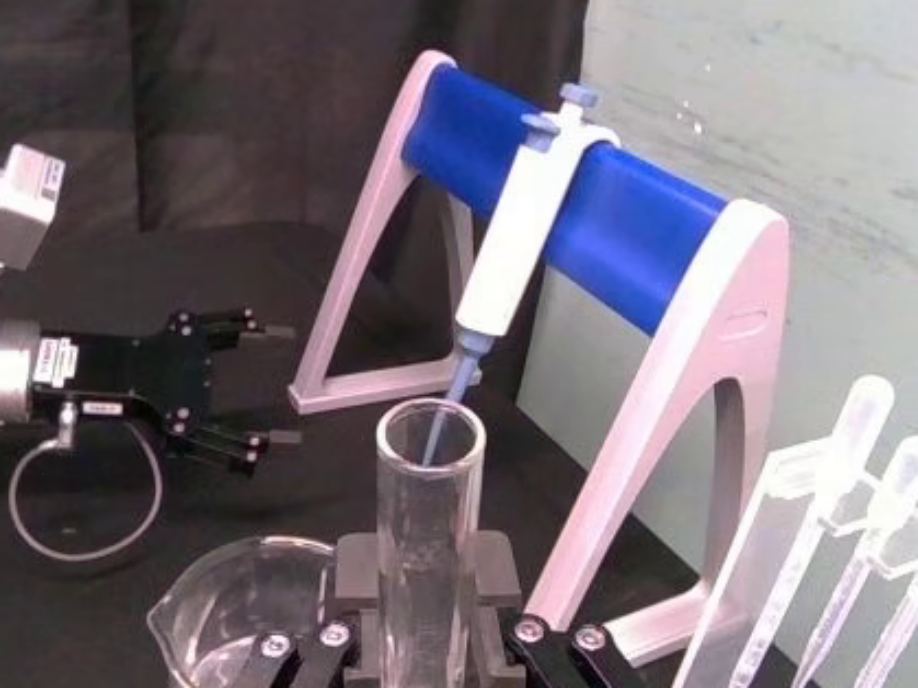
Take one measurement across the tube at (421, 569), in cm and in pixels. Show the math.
Physical size ≈ 1.5 cm
Edge pixels: (377, 569), (472, 569)
Size in the image = 472 - 377 = 95 px
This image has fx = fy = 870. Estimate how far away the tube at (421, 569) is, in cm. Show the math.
Depth = focal length * physical size / size in the image = 870 * 1.5 / 95 = 13.7 cm
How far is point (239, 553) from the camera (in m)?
0.366
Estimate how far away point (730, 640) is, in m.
0.404
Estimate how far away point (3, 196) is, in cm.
36.7
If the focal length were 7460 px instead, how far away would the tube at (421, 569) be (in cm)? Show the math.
Depth = focal length * physical size / size in the image = 7460 * 1.5 / 95 = 117.8 cm
